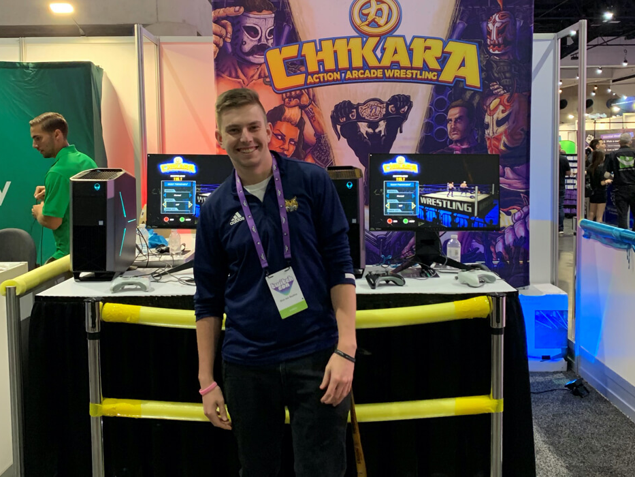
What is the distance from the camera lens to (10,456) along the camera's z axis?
240 centimetres

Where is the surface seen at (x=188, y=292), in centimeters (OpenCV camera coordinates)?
(-51, 21, 216)

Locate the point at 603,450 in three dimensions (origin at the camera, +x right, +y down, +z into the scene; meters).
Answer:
(1.38, 1.02, 2.63)

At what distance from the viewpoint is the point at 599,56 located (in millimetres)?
15669

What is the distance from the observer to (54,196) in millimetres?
3056

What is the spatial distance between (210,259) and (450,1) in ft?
10.4

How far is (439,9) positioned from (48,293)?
315 cm

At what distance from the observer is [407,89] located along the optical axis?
3.94 metres

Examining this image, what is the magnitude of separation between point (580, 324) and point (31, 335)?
3.17m

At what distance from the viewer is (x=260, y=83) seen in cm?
390

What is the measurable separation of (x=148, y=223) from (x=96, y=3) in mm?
5489

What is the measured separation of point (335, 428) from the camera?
1.44m

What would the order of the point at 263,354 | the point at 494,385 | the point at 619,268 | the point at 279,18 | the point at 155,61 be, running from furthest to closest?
the point at 155,61
the point at 279,18
the point at 619,268
the point at 494,385
the point at 263,354

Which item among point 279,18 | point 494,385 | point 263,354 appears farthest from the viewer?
point 279,18

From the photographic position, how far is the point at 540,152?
4.11 meters

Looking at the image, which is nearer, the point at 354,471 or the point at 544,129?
the point at 354,471

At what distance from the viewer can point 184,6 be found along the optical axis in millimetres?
6808

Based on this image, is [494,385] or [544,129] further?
[544,129]

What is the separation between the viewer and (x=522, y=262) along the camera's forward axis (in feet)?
13.1

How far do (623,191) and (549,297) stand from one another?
5786mm

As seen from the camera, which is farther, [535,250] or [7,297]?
[535,250]

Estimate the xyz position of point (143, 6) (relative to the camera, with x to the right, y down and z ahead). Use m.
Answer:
(-2.21, -2.93, 6.90)

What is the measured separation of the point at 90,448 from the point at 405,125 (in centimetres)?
288
